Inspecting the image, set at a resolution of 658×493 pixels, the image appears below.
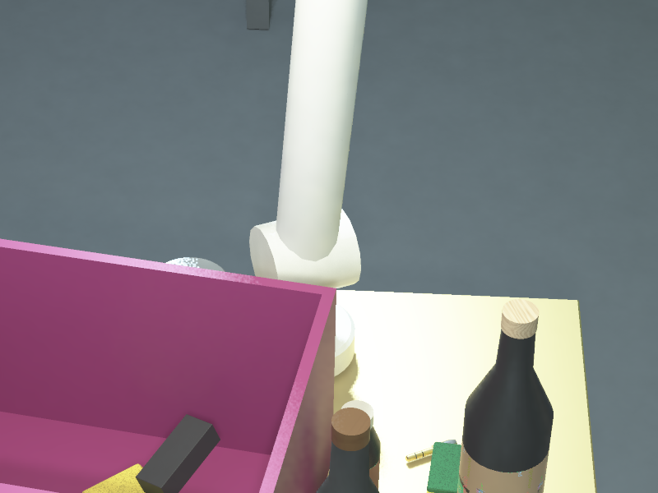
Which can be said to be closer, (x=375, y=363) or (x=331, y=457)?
(x=331, y=457)

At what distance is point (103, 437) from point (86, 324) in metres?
0.137

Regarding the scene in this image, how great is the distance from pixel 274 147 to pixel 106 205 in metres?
0.339

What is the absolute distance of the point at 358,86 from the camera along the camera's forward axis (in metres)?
3.448

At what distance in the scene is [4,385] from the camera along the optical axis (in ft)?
5.793

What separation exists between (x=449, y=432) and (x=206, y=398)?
247 millimetres

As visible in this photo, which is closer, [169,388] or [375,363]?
[169,388]

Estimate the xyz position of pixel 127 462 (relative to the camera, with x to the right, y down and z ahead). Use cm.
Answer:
(-19.5, 20.9, 174.1)

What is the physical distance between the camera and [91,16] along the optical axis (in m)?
3.625

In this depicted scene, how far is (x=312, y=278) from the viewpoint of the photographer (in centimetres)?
175.5

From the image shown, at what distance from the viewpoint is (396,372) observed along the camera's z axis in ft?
6.063

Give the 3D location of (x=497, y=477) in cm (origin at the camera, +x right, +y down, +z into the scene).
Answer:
(14.4, 19.8, 154.4)

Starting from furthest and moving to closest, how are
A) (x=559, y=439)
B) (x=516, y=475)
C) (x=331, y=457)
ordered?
(x=559, y=439) > (x=516, y=475) > (x=331, y=457)

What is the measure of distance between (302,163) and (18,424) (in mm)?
399

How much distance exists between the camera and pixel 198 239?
3.086m

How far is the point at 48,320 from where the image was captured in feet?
5.564

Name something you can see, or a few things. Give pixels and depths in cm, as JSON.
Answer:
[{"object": "block", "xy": [178, 457], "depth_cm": 166.1}]

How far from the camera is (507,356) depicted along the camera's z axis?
4.877 feet
